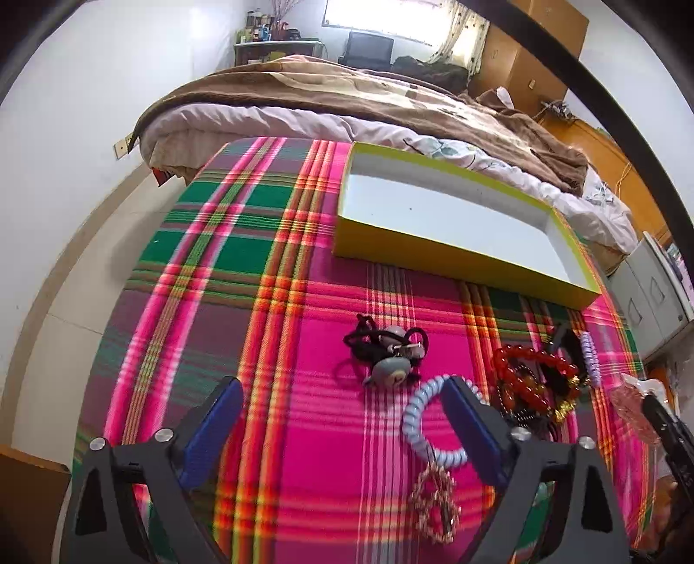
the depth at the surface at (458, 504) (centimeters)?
The camera sees the surface at (458, 504) at a depth of 10.3 centimeters.

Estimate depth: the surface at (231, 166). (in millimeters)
The distance from the camera to the surface at (231, 166) is 248 millimeters.

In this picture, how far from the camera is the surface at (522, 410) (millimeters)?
The range from the camera to the surface at (522, 410) is 132 millimeters.

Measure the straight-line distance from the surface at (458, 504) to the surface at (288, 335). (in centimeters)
The surface at (458, 504) and the surface at (288, 335) sit about 13.8 centimeters from each other.

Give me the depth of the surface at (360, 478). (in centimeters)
The range from the camera to the surface at (360, 478) is 11.0 centimeters.

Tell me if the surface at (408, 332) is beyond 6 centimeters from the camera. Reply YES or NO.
YES

